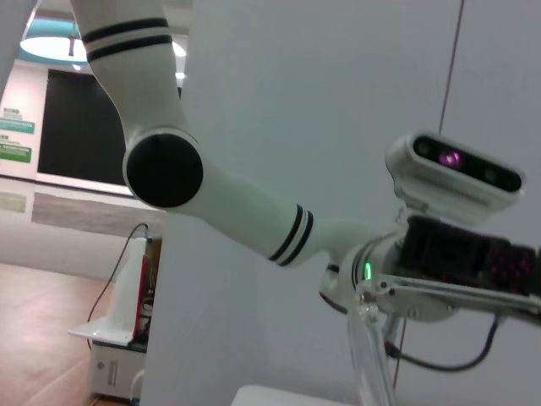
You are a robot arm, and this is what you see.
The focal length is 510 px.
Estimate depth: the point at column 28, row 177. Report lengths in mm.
Maybe 5003 millimeters.
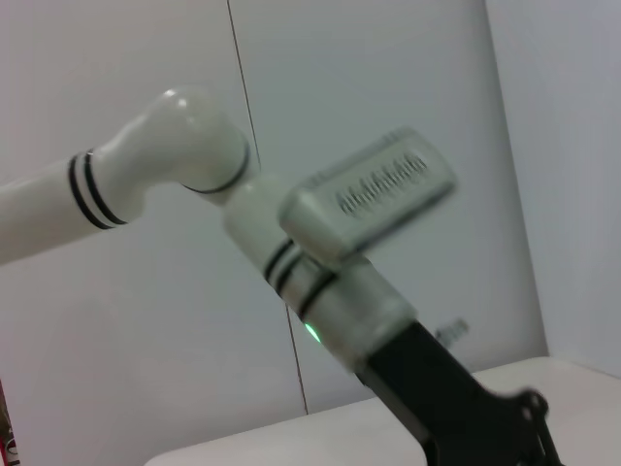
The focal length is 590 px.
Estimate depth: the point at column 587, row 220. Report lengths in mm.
Maybe 746 millimeters.
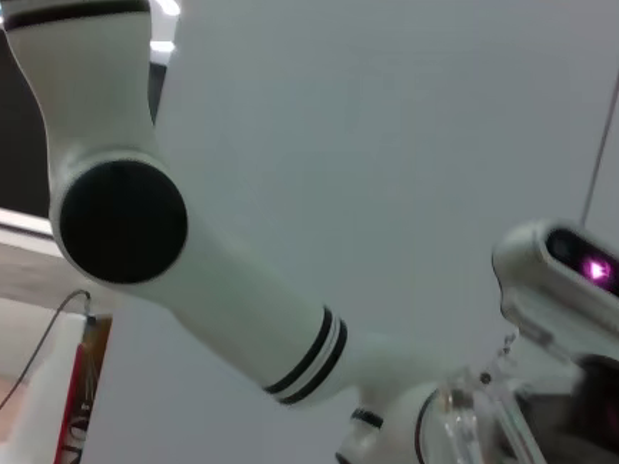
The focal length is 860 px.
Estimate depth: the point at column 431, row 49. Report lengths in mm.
Maybe 738 millimeters.
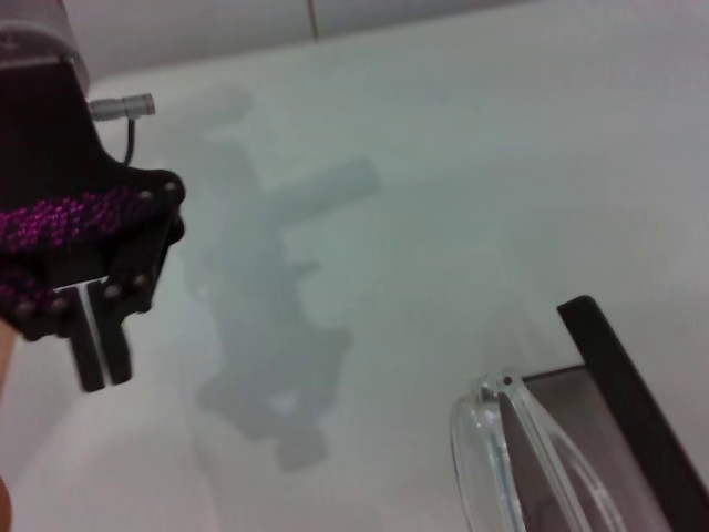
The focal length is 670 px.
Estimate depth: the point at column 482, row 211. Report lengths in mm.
Maybe 460 millimeters.
